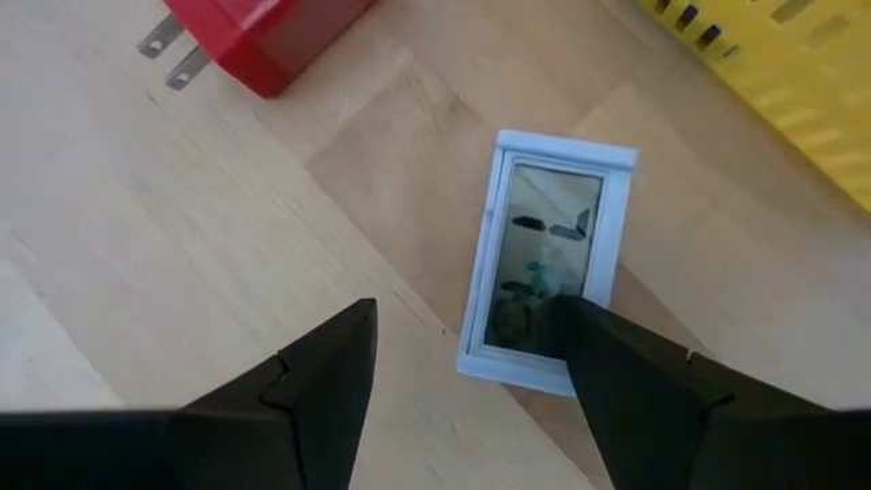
Q: How much should the claw move across and up or down to aim at the yellow bin seen at [784, 48]?
A: 6.0 centimeters to the right, 6.1 centimeters up
